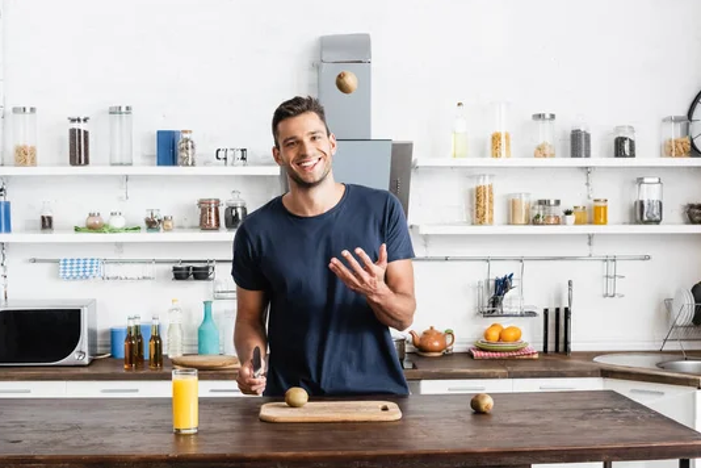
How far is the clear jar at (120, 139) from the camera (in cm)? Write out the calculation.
Edges: (120, 105), (121, 165)
Actual span ≈ 31.2 cm
Span in pixels = √((121 - 120)² + (165 - 105)²) = 60 px
Focal length ≈ 920 px
Distance from the camera = focal length · actual span / span in pixels = 920 · 31.2 / 60 = 478.4 cm
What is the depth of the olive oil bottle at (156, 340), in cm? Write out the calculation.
Edges: (156, 318), (155, 369)
Actual span ≈ 25.1 cm
Span in pixels = √((156 - 155)² + (369 - 318)²) = 51 px
Distance from the camera = focal length · actual span / span in pixels = 920 · 25.1 / 51 = 452.8 cm
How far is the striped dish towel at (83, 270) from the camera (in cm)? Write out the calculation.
Edges: (58, 268), (103, 268)
Actual span ≈ 23.5 cm
Span in pixels = 103 - 58 = 45 px
Distance from the camera = focal length · actual span / span in pixels = 920 · 23.5 / 45 = 480.4 cm
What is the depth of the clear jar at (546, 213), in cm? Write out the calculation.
Edges: (532, 211), (561, 211)
Actual span ≈ 15.4 cm
Span in pixels = 561 - 532 = 29 px
Distance from the camera = focal length · actual span / span in pixels = 920 · 15.4 / 29 = 488.6 cm
